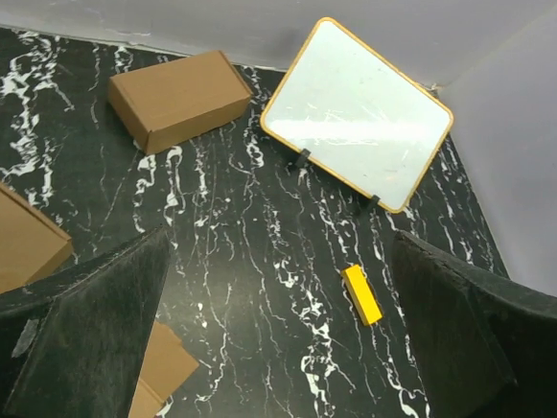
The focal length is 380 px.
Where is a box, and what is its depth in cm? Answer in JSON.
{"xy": [171, 102], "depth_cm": 50.6}
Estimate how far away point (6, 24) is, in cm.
49.7
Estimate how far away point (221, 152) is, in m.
0.572
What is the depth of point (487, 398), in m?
0.079
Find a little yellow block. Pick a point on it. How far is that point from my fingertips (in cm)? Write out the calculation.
Where the fingertips would meet: pixel (278, 238), depth ≈ 14.9 cm
Little yellow block: pixel (362, 297), depth ≈ 56.8 cm
Ahead = object depth − fingertip depth = 56.8 − 14.9 = 41.9 cm
Right of the fingertips ≈ 12.3 cm
Down from the fingertips ≈ 14.3 cm
Distance = √(ahead² + right² + down²) = √(41.9² + 12.3² + 14.3²) = 45.9 cm
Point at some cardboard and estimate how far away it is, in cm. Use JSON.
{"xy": [169, 365], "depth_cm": 38.2}
